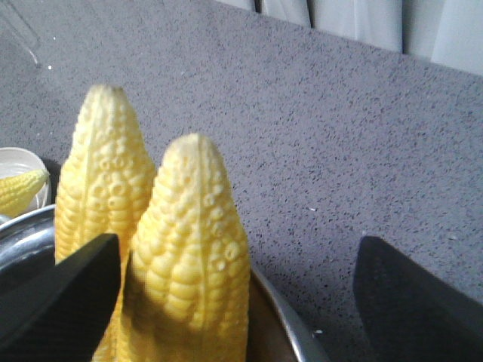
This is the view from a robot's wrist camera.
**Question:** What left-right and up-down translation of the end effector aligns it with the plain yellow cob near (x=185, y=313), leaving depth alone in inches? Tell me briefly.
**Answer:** 0.6 in left and 0.2 in down, roughly.

